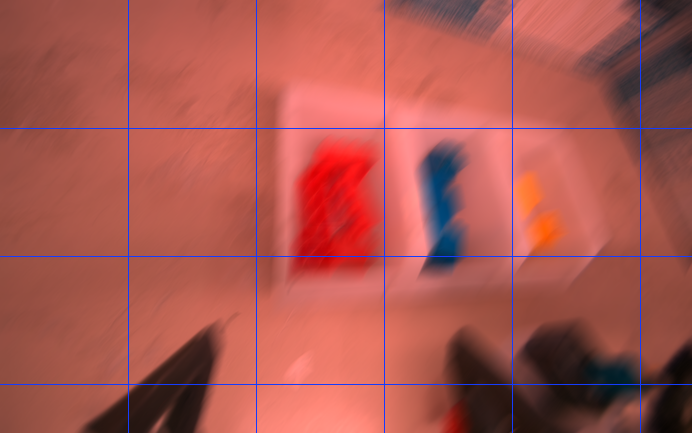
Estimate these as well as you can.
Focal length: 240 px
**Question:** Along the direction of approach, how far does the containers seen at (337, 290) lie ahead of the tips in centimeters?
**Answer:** 10.2 centimetres

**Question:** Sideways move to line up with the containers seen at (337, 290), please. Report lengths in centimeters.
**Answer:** 0.4 centimetres to the right

